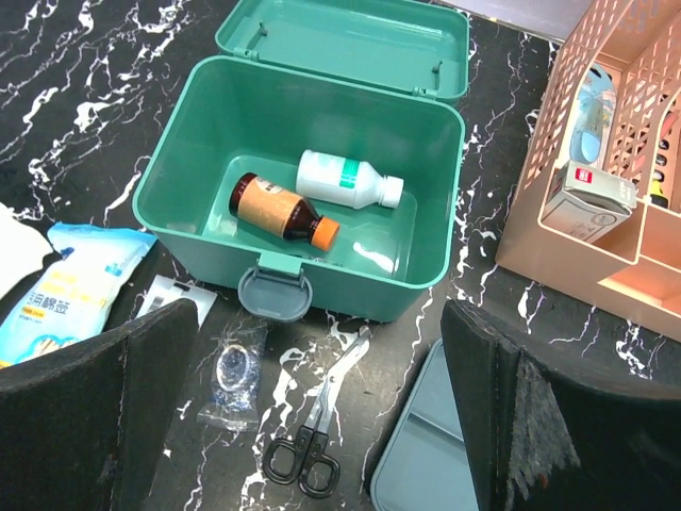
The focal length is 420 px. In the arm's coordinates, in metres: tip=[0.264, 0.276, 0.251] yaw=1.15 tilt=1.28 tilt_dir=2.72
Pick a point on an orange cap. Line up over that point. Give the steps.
Orange cap: pixel (327, 228)
Going straight down, the gripper lands at: (321, 383)
Gap right in the picture ≈ 0.003 m
Gap up in the picture ≈ 0.130 m
Picture right, in the arm's axes = (cos(yaw), sin(yaw)) = (cos(1.15), sin(1.15)) = (0.408, 0.913)
Picture up, in the arm's axes = (-sin(yaw), cos(yaw)) = (-0.913, 0.408)
Move = gap right * picture right + gap up * picture up = 0.003 * (0.408, 0.913) + 0.130 * (-0.913, 0.408) = (-0.117, 0.056) m
Goal = tip + move = (0.264, 0.276) + (-0.117, 0.056) = (0.147, 0.332) m
Length of the move = sqrt((-0.117)^2 + 0.056^2) = 0.130 m
Lined up before the move (within 0.02 m)? 0.130 >= 0.02, so no
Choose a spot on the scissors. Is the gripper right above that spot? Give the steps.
Scissors: pixel (309, 446)
Going straight down, the gripper lands at: (321, 383)
Gap right in the picture ≈ -0.010 m
Gap up in the picture ≈ -0.051 m
Picture right, in the arm's axes = (cos(yaw), sin(yaw)) = (cos(1.15), sin(1.15)) = (0.408, 0.913)
Picture up, in the arm's axes = (-sin(yaw), cos(yaw)) = (-0.913, 0.408)
Move = gap right * picture right + gap up * picture up = -0.010 * (0.408, 0.913) + (-0.051) * (-0.913, 0.408) = (0.042, -0.030) m
Goal = tip + move = (0.264, 0.276) + (0.042, -0.030) = (0.306, 0.246) m
Length of the move = sqrt(0.042^2 + (-0.030)^2) = 0.052 m
Lined up (within 0.02 m)? 0.052 >= 0.02, so no
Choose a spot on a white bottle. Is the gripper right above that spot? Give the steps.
White bottle: pixel (336, 180)
Going straight down, the gripper lands at: (321, 383)
Gap right in the picture ≈ 0.012 m
Gap up in the picture ≈ 0.176 m
Picture right, in the arm's axes = (cos(yaw), sin(yaw)) = (cos(1.15), sin(1.15)) = (0.408, 0.913)
Picture up, in the arm's axes = (-sin(yaw), cos(yaw)) = (-0.913, 0.408)
Move = gap right * picture right + gap up * picture up = 0.012 * (0.408, 0.913) + 0.176 * (-0.913, 0.408) = (-0.156, 0.083) m
Goal = tip + move = (0.264, 0.276) + (-0.156, 0.083) = (0.108, 0.359) m
Length of the move = sqrt((-0.156)^2 + 0.083^2) = 0.177 m
Lined up (within 0.02 m)? 0.177 >= 0.02, so no
